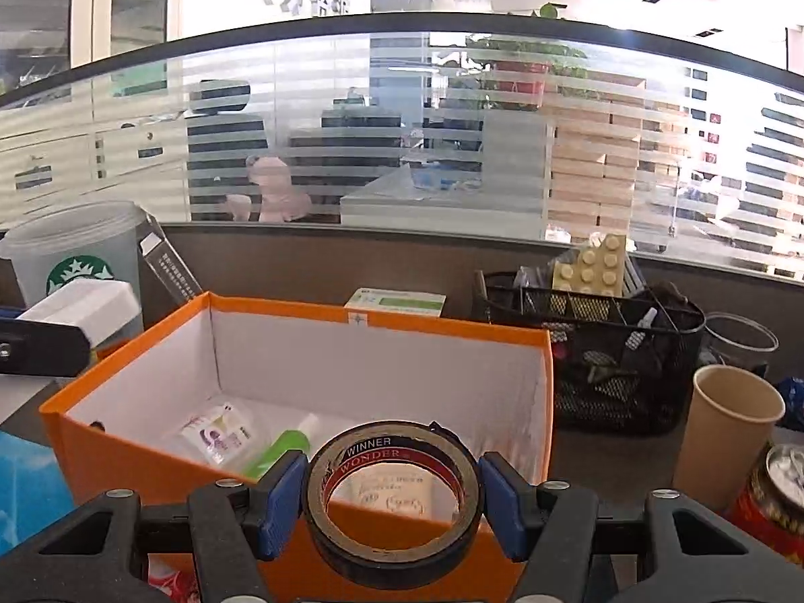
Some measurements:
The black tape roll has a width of 4.4cm.
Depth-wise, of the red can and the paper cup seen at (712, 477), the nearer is the red can.
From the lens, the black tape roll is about 13.8cm away.
